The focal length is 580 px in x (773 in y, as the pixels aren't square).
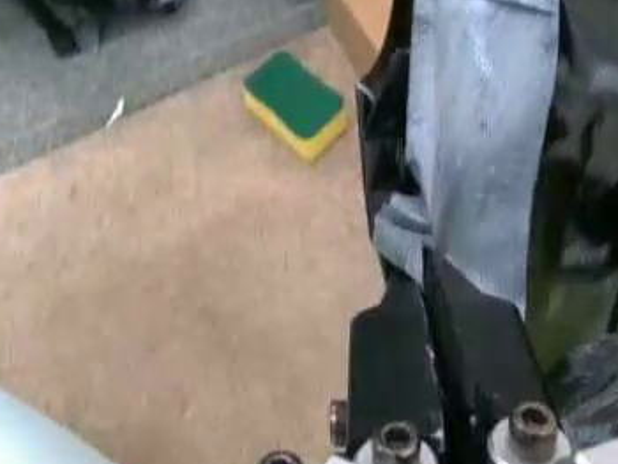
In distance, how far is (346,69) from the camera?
2.265 feet

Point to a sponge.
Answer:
(299,101)

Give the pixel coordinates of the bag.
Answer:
(482, 69)

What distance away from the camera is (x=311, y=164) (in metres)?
0.626

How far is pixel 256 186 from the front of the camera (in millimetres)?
620

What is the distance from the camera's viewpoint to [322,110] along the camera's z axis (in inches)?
25.17

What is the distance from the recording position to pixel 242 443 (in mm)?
494
